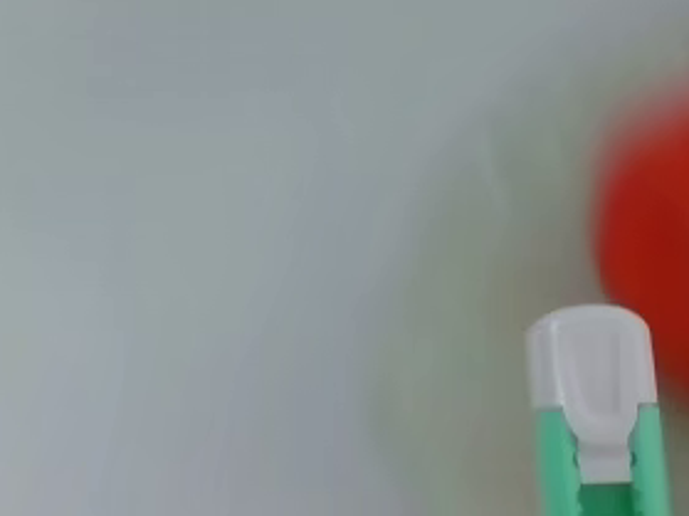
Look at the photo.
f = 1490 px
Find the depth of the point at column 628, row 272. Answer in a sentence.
The point at column 628, row 272 is at a depth of 16.2 inches.
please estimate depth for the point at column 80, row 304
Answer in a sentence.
Measured from the camera, the point at column 80, row 304 is 19.6 inches away.
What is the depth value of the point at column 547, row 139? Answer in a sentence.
The z-distance from the camera to the point at column 547, row 139 is 18.5 inches.
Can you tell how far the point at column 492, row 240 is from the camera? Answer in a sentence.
From the lens, the point at column 492, row 240 is about 17.7 inches away.
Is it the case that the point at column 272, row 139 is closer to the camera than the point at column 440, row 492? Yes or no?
No.
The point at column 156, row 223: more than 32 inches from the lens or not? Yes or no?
No.
